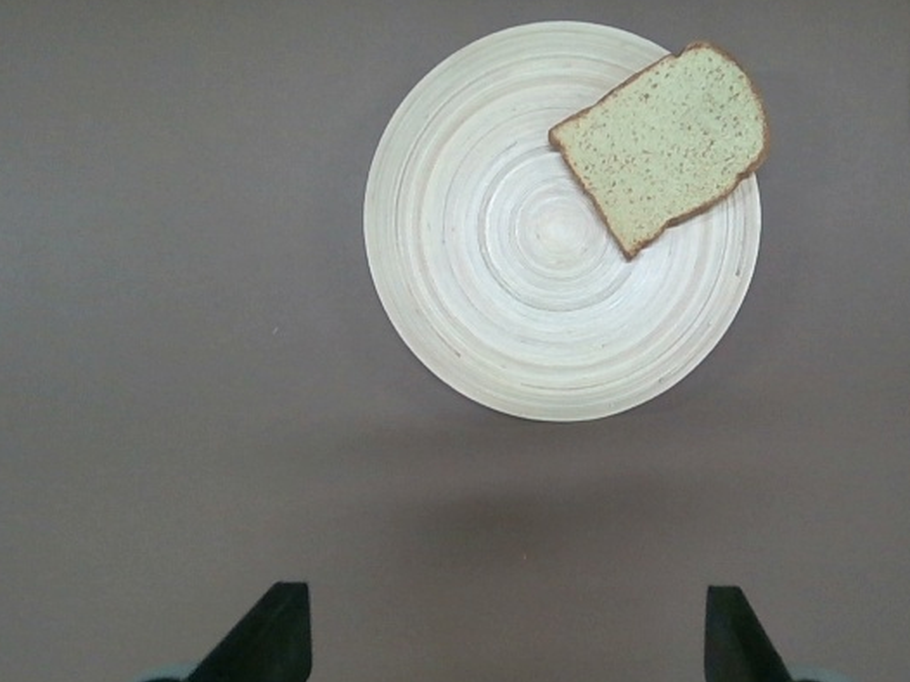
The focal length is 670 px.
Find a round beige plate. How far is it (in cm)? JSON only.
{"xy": [507, 286], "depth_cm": 53.9}
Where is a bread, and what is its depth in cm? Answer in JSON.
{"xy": [673, 139], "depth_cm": 49.4}
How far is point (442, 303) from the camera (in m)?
0.532
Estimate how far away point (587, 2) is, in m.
0.535
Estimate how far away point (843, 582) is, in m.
0.574
